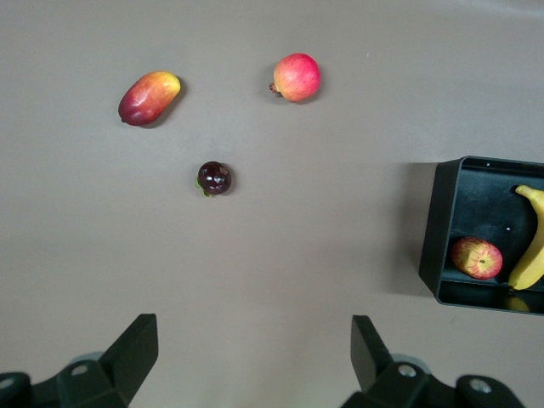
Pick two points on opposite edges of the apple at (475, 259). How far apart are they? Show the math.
Physical size ≈ 6.6 cm
Edge pixels: (469, 275), (484, 240)
Apparent size = √((484 - 469)² + (275 - 240)²) = 38 px
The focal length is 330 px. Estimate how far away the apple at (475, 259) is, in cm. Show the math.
Distance from the camera = focal length · physical size / apparent size = 330 · 6.6 / 38 = 57.3 cm
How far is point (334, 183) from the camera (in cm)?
61.7
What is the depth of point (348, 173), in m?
0.614
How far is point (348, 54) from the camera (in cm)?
58.5
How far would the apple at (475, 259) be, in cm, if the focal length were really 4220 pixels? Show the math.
Distance from the camera = focal length · physical size / apparent size = 4220 · 6.6 / 38 = 732.9 cm
